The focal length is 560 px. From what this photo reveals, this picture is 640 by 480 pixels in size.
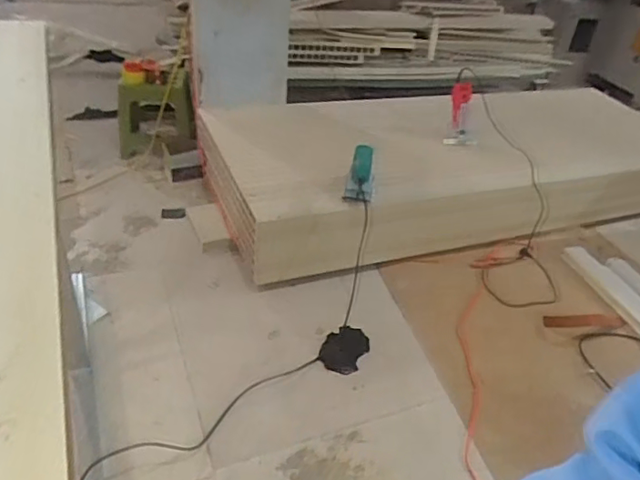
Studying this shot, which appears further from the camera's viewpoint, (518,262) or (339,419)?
(518,262)

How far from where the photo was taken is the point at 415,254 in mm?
2052

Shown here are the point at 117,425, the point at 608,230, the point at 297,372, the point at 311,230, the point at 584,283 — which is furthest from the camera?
the point at 608,230

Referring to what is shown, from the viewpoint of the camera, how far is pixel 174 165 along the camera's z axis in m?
2.395

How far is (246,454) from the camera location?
1.390 m

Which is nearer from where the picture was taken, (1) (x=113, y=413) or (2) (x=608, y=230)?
(1) (x=113, y=413)

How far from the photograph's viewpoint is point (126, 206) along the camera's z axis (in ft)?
7.326

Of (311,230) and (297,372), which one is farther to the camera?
(311,230)

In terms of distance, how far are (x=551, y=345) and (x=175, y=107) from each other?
1925 millimetres

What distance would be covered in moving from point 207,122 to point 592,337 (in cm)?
161.8

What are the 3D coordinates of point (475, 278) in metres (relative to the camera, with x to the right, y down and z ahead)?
(0.579, 0.142, 2.040)

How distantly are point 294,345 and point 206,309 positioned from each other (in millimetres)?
310

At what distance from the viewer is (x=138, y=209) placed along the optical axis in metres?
2.232

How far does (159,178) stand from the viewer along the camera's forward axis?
7.980 feet

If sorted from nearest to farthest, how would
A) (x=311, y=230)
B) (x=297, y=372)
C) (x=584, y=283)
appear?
(x=297, y=372) < (x=311, y=230) < (x=584, y=283)

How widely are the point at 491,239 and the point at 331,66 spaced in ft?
4.169

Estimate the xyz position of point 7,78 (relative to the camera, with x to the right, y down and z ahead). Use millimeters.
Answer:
(-547, -283, 1037)

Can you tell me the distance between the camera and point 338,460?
138.8cm

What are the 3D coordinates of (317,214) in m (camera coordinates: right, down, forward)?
(-0.007, -0.081, 1.780)

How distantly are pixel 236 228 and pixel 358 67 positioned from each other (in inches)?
50.83

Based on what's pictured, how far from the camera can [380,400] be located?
153.7 cm

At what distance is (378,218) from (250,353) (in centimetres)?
61.5

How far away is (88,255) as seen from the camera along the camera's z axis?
1.943 meters
